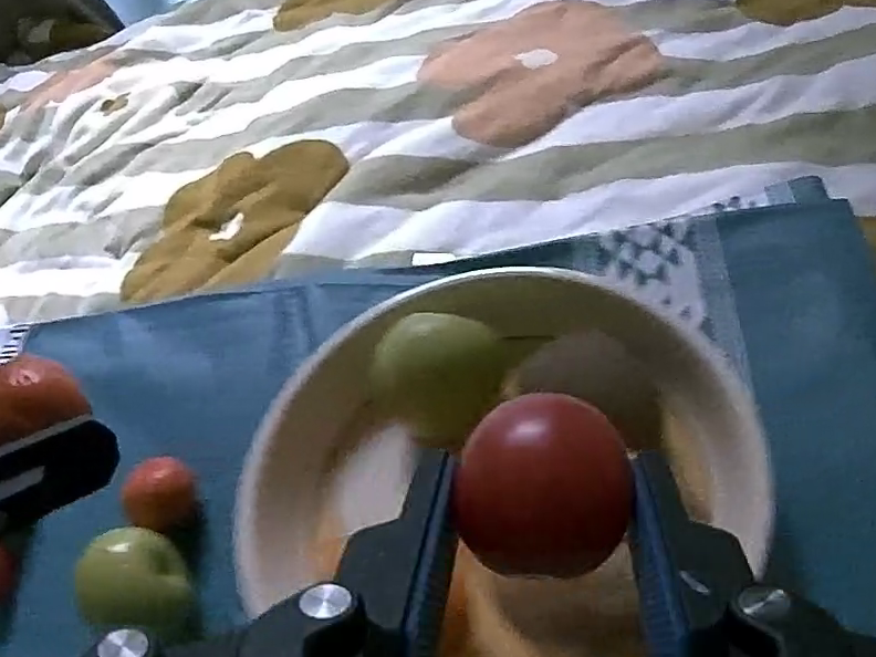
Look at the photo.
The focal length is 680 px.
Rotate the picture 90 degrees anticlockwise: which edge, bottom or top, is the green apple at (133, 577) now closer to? bottom
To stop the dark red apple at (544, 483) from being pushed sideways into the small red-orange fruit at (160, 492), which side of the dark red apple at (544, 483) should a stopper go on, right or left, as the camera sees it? left
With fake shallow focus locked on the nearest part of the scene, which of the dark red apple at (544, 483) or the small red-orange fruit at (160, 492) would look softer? the small red-orange fruit
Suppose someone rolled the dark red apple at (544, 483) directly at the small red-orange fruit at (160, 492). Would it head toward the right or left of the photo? left
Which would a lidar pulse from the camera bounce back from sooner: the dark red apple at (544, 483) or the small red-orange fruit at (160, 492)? the dark red apple
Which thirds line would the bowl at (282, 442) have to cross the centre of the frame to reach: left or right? right
